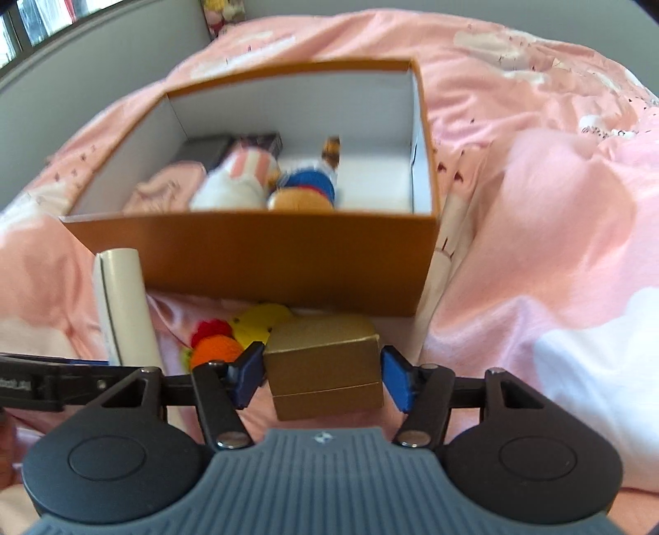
### Has the pink cloth at (169,189) got more than 60 centimetres of space between it and the camera? Answer yes or no. Not visible? Then just say 'N/A'.
no

### Tell me the distance between the camera and point (195,47). Reply in plain English.
The distance from the camera to point (195,47) is 146.5 centimetres.

### Point to the small gold box, then give the depth in centimetres. Not visible? Then just say 'N/A'.
(323,370), 13.1 centimetres

### What distance is point (235,378) from the camera at? Reply in plain English.
Looking through the camera, point (235,378) is about 9.8 centimetres away.

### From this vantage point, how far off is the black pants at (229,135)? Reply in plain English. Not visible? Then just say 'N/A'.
N/A

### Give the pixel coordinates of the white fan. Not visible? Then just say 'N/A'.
N/A

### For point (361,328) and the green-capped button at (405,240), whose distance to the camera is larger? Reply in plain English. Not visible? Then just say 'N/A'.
N/A

